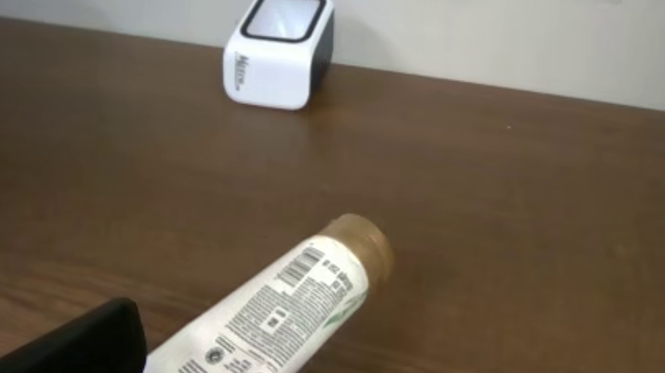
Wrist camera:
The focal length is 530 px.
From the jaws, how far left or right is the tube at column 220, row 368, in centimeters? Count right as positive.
-8.4
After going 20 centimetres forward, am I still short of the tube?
No
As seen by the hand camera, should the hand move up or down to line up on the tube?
down
